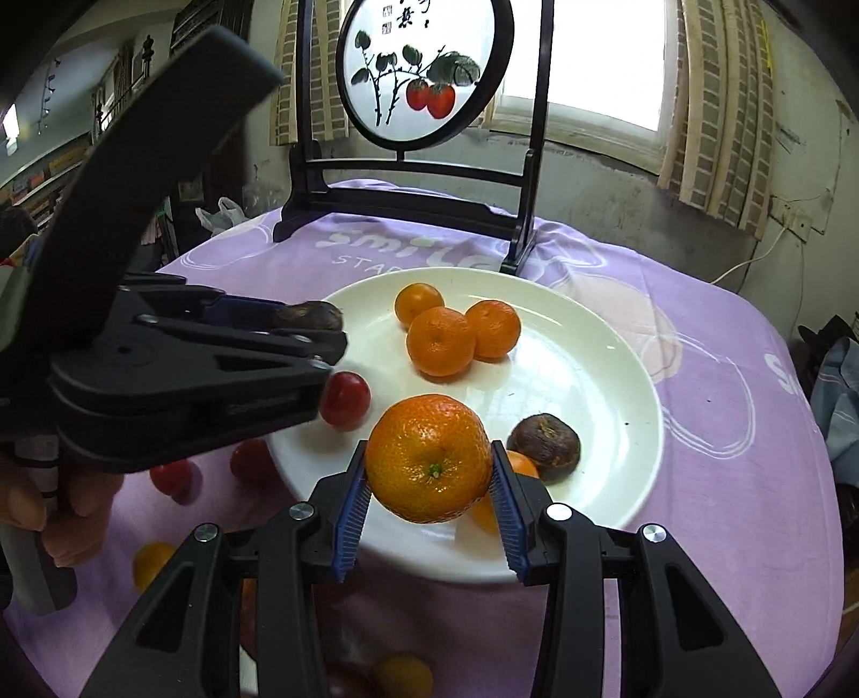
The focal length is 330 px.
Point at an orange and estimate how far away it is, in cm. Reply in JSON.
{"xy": [428, 459], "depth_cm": 9.7}
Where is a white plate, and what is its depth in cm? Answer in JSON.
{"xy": [568, 366], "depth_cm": 23.7}
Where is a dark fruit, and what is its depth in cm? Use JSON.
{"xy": [541, 437], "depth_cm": 16.6}
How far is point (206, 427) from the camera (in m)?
0.065
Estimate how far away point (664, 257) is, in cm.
78.1
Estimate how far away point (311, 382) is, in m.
0.094
